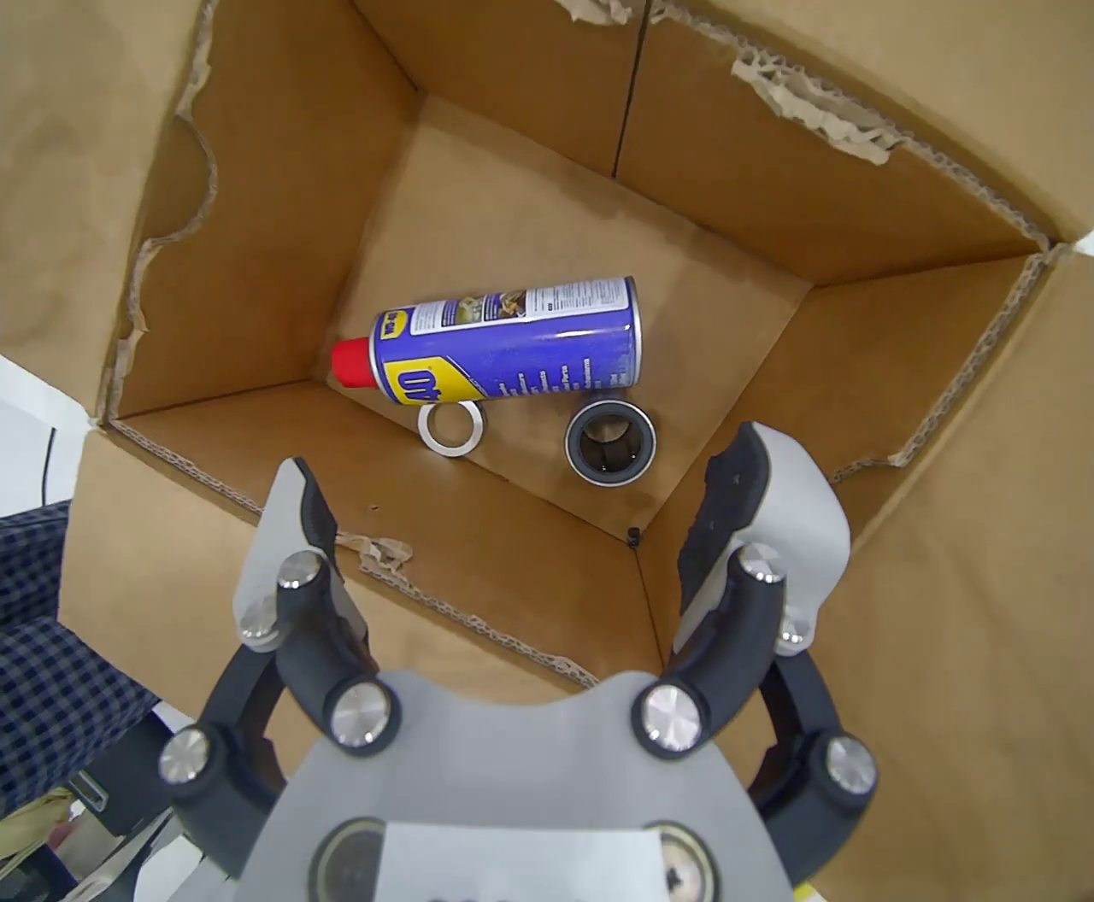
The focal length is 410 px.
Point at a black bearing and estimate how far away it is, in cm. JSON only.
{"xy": [608, 445], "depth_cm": 26.0}
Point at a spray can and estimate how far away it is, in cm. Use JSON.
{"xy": [512, 342], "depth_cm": 22.9}
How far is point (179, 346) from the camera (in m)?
0.20
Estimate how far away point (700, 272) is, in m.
0.26
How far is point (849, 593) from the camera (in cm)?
14.1
